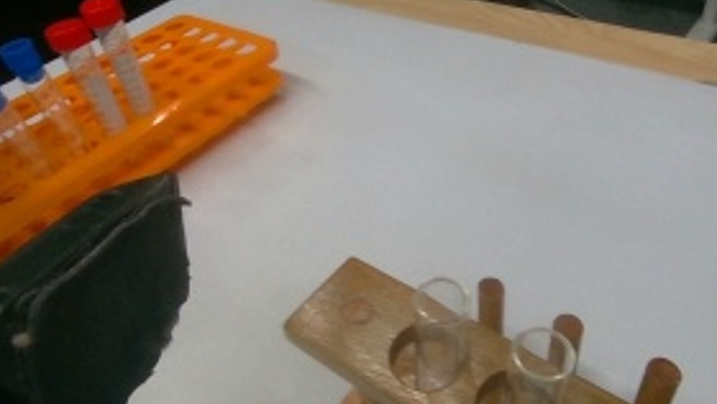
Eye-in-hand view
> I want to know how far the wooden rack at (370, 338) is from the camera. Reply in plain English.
17.5 cm.
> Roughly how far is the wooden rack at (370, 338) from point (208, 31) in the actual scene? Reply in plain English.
~34.9 cm
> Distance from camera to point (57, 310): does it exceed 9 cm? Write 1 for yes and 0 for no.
0
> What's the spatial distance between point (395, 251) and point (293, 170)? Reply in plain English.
approx 10.5 cm
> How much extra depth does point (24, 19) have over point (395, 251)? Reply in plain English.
Point (24, 19) is farther by 80.6 cm.
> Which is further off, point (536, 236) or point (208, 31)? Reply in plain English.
Point (208, 31), by depth.
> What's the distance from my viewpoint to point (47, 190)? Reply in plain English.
Looks like 32.6 cm.
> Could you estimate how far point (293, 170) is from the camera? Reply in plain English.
37.8 cm or so.
